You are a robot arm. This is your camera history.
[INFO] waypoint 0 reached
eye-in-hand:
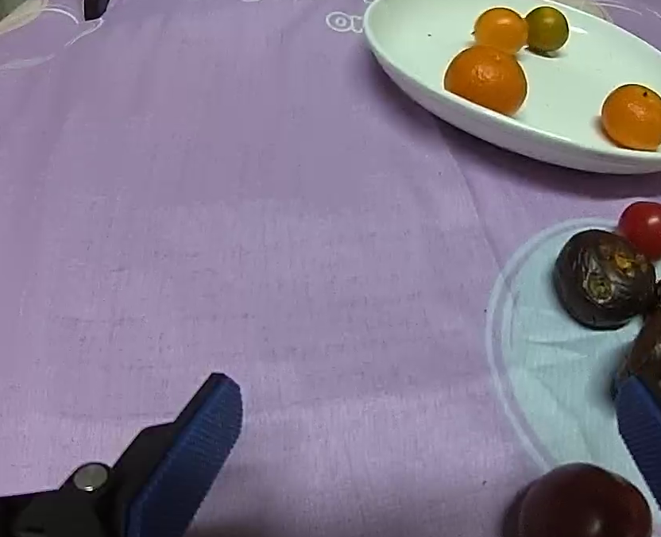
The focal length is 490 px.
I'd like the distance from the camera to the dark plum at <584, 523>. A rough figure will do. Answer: Estimated at 4 in.
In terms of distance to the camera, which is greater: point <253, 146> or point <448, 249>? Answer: Point <253, 146> is deeper.
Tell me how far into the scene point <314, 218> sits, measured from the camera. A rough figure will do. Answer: The depth is 8 in.
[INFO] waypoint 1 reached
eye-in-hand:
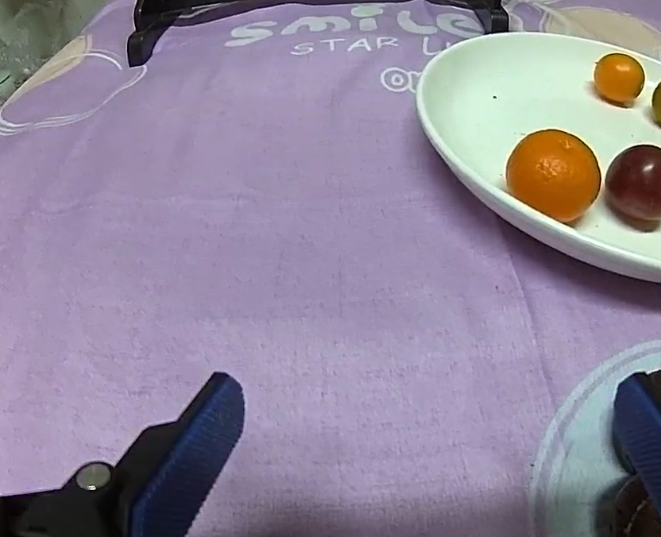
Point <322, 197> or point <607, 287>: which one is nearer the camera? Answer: Point <607, 287>, I think.
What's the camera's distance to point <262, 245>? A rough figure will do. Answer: Roughly 9 in.
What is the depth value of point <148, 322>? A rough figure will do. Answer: Approximately 8 in.
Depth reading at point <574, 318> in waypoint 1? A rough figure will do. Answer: It's 7 in away.
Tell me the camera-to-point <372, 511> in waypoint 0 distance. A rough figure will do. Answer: Its depth is about 5 in.
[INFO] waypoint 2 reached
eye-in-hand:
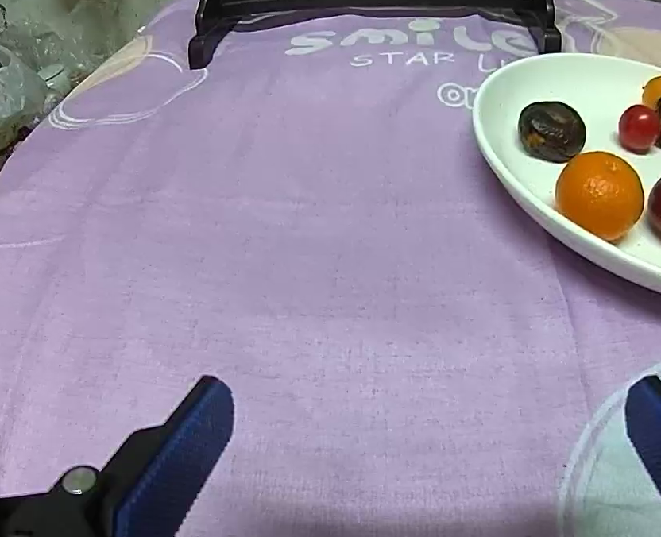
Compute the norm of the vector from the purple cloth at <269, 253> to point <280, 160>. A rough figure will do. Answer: 3 in or so.
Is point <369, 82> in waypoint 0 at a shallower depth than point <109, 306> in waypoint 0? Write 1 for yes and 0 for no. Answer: 0
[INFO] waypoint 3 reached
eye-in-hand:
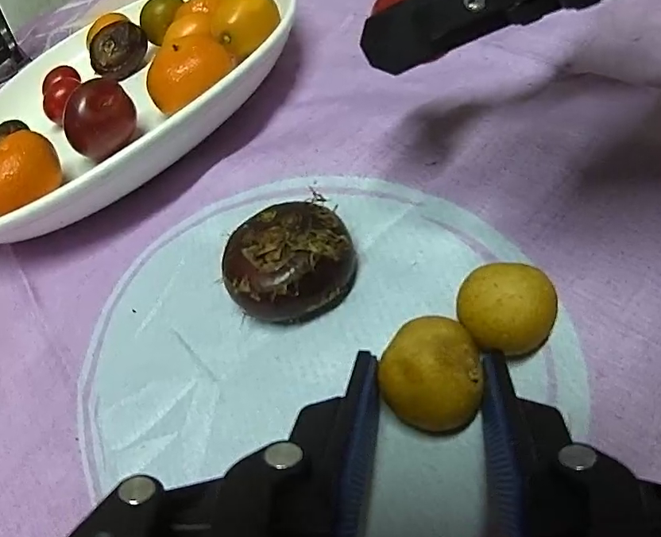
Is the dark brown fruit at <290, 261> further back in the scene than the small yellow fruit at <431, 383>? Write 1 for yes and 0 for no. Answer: 1
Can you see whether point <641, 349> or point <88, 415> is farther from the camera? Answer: Point <88, 415>, I'd say.
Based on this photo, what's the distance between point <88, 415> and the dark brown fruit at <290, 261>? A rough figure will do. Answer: Roughly 4 in.
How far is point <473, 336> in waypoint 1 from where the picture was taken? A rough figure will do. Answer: I'd estimate 7 in.
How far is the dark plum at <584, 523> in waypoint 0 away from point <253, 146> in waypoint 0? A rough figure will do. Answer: My estimate is 9 in.
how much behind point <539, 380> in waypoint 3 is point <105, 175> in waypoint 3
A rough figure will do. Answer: 2 in farther.
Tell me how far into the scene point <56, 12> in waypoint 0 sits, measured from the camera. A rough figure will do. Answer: Maybe 15 in.
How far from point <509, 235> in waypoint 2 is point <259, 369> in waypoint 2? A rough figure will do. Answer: Around 5 in.
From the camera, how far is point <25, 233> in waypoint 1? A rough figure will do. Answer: I'd estimate 9 in.
